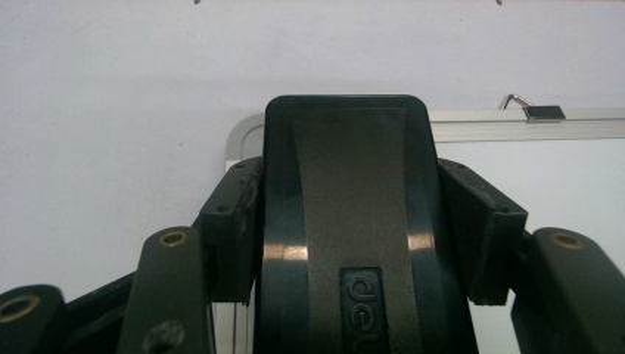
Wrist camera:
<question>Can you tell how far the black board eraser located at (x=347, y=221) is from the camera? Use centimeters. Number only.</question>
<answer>7.6</answer>
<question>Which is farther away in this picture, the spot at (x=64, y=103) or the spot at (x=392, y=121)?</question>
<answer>spot at (x=64, y=103)</answer>
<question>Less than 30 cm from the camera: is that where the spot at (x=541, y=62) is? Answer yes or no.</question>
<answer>yes</answer>
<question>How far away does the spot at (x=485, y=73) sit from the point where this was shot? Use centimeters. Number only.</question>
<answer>18.5</answer>
